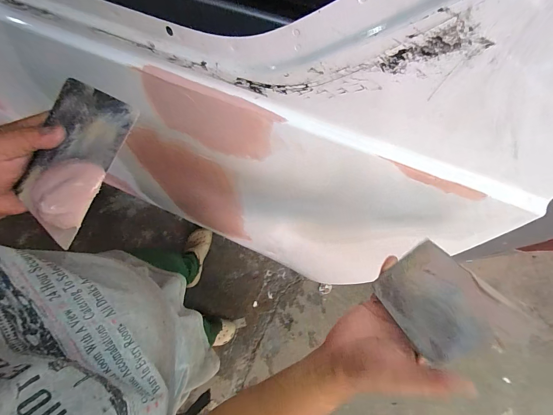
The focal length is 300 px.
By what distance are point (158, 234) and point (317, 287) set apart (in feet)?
2.79

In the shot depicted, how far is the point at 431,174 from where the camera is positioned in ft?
1.05

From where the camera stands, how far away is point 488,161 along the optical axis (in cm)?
29.0

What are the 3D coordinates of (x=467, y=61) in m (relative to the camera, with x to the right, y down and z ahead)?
(0.153, -0.116, 0.232)

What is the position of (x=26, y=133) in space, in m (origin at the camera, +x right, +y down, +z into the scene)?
(-0.224, -0.067, 0.268)

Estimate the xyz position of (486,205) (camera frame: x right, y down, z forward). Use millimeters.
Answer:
(233, -3, 323)

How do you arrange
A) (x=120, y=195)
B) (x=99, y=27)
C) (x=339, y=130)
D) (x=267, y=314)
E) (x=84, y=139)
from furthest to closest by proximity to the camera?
(x=120, y=195)
(x=267, y=314)
(x=99, y=27)
(x=339, y=130)
(x=84, y=139)

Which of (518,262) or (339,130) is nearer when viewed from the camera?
(339,130)

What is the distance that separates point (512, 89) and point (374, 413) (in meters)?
1.45

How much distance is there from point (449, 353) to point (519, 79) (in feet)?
0.78

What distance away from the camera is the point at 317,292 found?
1420 millimetres

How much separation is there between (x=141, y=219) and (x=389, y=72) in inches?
60.18

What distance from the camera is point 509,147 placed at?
272mm

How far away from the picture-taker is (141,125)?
0.49 m

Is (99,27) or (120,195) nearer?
(99,27)

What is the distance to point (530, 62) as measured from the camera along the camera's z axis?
21.5 centimetres

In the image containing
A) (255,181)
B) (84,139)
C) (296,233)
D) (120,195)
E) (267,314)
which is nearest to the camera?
(84,139)

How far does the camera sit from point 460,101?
25.5cm

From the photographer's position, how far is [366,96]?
29.2cm

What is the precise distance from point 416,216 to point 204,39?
0.34m

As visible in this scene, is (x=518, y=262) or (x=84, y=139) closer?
(x=84, y=139)

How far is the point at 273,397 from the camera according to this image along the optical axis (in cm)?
34.6

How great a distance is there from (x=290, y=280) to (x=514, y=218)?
1173 millimetres
